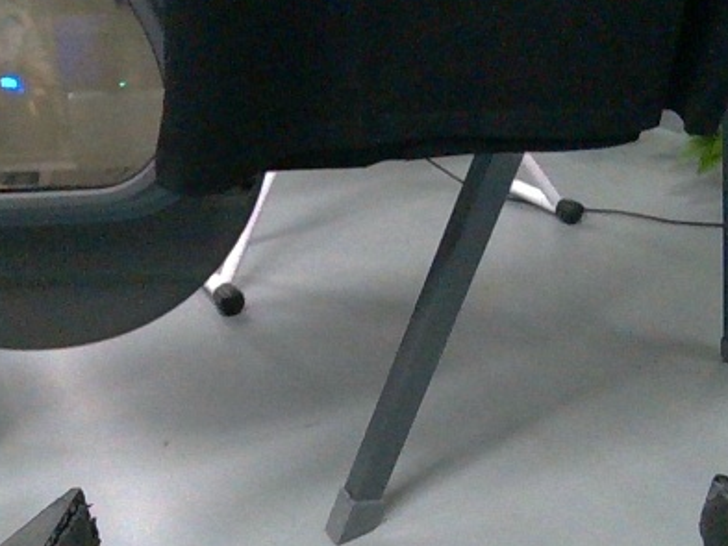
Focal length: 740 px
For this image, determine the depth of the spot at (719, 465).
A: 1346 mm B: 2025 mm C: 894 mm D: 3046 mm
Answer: C
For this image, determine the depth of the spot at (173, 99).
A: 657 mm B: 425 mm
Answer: B
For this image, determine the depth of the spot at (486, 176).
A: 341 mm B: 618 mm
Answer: B
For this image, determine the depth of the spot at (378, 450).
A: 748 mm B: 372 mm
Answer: A
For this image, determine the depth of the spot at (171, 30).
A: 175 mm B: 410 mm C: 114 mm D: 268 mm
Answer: B
